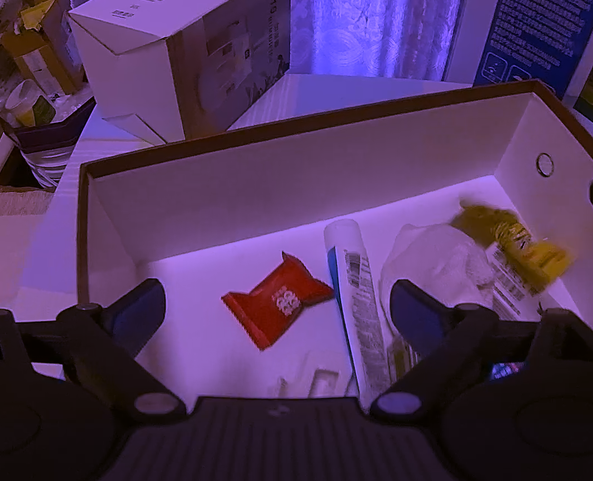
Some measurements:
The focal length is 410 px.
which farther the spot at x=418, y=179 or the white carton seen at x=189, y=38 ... the spot at x=418, y=179
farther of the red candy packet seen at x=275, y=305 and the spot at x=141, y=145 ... the spot at x=141, y=145
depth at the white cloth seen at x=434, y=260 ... 251 mm
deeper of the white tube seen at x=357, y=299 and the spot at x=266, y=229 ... the spot at x=266, y=229
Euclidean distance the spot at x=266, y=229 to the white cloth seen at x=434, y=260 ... 130 mm
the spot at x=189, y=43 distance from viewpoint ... 280 mm
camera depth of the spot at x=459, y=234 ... 255 mm
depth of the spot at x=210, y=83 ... 330 mm
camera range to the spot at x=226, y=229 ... 302 mm
